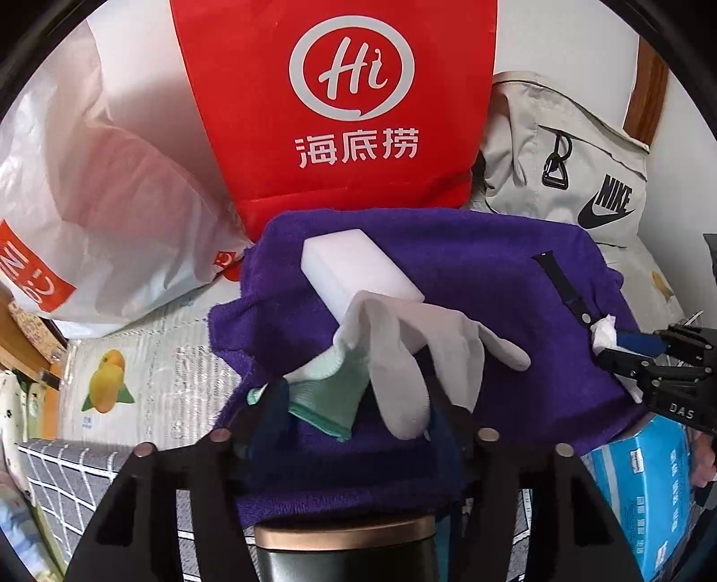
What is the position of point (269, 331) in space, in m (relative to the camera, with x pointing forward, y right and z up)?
(0.173, -0.055, -0.013)

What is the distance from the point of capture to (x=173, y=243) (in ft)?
0.598

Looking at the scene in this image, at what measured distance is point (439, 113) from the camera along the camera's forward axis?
165mm

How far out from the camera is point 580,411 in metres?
0.150

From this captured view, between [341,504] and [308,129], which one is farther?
[308,129]

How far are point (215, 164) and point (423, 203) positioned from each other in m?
0.197

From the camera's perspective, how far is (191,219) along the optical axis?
0.195 m

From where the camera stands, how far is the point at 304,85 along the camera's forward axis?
0.137m

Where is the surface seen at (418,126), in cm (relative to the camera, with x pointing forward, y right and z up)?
(17.4, 5.0, 14.3)

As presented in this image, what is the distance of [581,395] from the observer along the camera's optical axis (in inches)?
6.16

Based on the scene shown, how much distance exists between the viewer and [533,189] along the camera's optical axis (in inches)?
8.56

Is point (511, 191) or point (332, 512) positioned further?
point (511, 191)

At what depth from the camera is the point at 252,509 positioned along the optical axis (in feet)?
0.309

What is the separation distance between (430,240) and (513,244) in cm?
9.0

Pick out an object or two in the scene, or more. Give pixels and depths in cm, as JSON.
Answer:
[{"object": "limp grey glove", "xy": [399, 380], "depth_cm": 10.6}, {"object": "purple towel", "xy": [471, 269], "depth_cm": 22.7}]

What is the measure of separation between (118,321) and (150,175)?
0.128 metres

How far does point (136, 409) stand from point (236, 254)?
0.564ft

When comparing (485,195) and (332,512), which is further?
(485,195)
